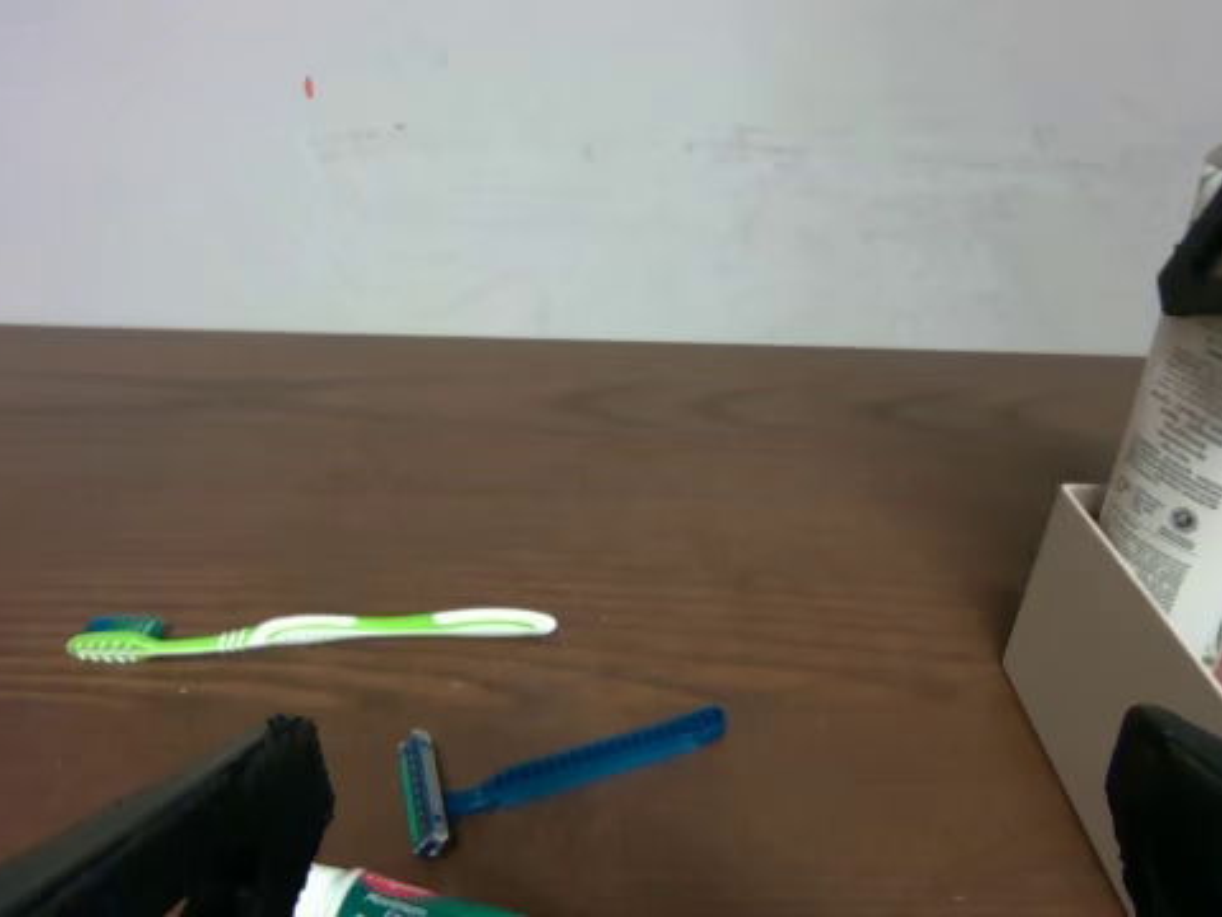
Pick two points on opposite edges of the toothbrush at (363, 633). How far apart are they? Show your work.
True size ≈ 19.2 cm
Edges: (69, 640), (553, 630)
Size in pixels = √((553 − 69)² + (640 − 630)²) = 484 px
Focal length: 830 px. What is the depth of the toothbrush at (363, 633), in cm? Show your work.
Depth = focal length × true size / size in pixels = 830 × 19.2 / 484 = 32.9 cm
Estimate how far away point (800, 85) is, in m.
0.54
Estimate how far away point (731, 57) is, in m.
0.52
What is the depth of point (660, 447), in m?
0.49
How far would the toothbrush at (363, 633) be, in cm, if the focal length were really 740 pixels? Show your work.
Depth = focal length × true size / size in pixels = 740 × 19.2 / 484 = 29.4 cm
